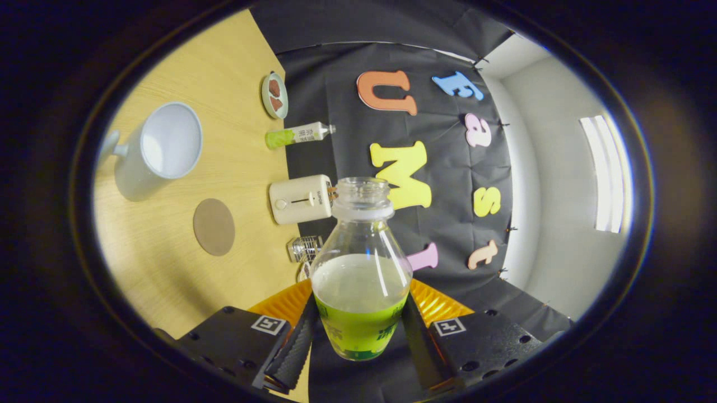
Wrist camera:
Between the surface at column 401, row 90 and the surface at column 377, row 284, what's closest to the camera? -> the surface at column 377, row 284
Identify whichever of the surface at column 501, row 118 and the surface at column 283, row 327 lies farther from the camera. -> the surface at column 501, row 118
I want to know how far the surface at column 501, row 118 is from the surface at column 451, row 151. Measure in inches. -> 25.7 inches
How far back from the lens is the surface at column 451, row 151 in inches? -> 32.3 inches
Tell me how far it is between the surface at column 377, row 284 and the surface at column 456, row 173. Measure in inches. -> 36.4 inches
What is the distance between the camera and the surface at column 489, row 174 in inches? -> 34.9 inches
